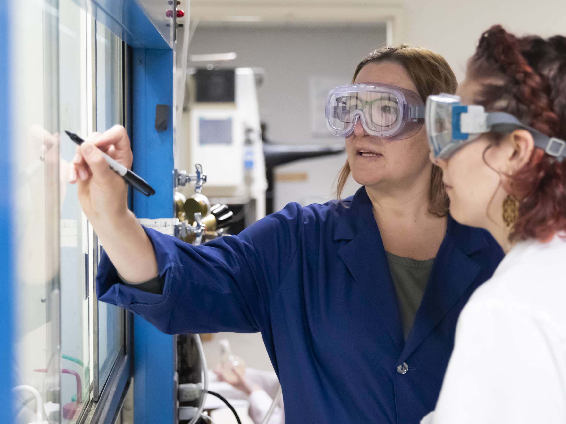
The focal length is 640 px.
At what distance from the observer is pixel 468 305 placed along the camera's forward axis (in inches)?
28.7

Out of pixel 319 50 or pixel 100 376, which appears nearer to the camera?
pixel 100 376

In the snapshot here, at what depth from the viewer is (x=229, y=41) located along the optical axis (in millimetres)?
6108

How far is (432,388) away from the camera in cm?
114

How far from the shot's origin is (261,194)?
4858mm

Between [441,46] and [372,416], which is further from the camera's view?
[441,46]

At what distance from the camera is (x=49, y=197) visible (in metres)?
0.83

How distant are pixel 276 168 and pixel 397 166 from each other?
498cm

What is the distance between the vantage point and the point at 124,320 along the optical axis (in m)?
1.48

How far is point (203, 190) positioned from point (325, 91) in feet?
6.80

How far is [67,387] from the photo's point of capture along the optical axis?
2.99 feet

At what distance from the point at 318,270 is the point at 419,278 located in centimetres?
21

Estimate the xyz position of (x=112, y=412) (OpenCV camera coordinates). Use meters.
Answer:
(-0.30, 0.35, 1.12)

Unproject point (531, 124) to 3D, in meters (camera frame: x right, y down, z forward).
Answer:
(0.32, -0.11, 0.82)

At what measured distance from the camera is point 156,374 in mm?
1523

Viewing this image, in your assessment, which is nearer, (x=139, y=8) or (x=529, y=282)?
(x=529, y=282)

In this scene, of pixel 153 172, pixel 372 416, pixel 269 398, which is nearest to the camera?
pixel 372 416

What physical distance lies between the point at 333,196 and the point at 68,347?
882 mm

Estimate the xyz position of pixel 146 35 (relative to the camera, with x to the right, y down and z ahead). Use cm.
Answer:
(-26, -34, 121)

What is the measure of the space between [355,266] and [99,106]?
22.1 inches

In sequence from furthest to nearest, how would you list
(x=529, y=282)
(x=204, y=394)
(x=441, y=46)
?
(x=441, y=46) → (x=204, y=394) → (x=529, y=282)

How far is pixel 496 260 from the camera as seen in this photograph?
49.8 inches

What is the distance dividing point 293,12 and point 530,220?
11.8 ft
